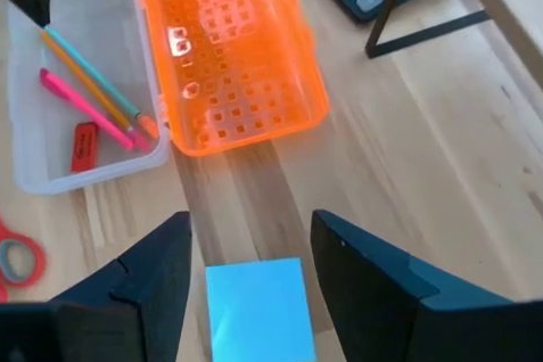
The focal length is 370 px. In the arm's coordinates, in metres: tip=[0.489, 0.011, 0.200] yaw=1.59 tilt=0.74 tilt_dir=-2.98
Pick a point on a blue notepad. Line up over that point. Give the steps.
Blue notepad: pixel (260, 303)
Where the gripper would land: (267, 275)
Offset right in the image ≈ -0.006 m
Offset up in the image ≈ -0.020 m
Image right, in the arm's axes = (cos(yaw), sin(yaw)) = (cos(1.59), sin(1.59)) = (-0.019, 1.000)
Image up, in the arm's axes = (-sin(yaw), cos(yaw)) = (-1.000, -0.019)
Move = offset right · image right + offset up · image up = -0.006 · (-0.019, 1.000) + (-0.020) · (-1.000, -0.019) = (0.020, -0.006) m
New position = tip + move = (0.489, 0.011) + (0.020, -0.006) = (0.509, 0.005) m
Length of the move = √(0.020² + (-0.006)²) = 0.021 m
Lined up to begin with (within 0.02 m)? 0.021 ≥ 0.02, so no
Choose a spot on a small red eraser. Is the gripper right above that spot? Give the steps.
Small red eraser: pixel (84, 146)
Where the gripper would land: (267, 275)
Offset right in the image ≈ -0.162 m
Offset up in the image ≈ 0.115 m
Image right, in the arm's axes = (cos(yaw), sin(yaw)) = (cos(1.59), sin(1.59)) = (-0.019, 1.000)
Image up, in the arm's axes = (-sin(yaw), cos(yaw)) = (-1.000, -0.019)
Move = offset right · image right + offset up · image up = -0.162 · (-0.019, 1.000) + 0.115 · (-1.000, -0.019) = (-0.112, -0.164) m
New position = tip + move = (0.489, 0.011) + (-0.112, -0.164) = (0.377, -0.153) m
Length of the move = √((-0.112)² + (-0.164)²) = 0.199 m
Lined up (within 0.02 m)? 0.199 ≥ 0.02, so no
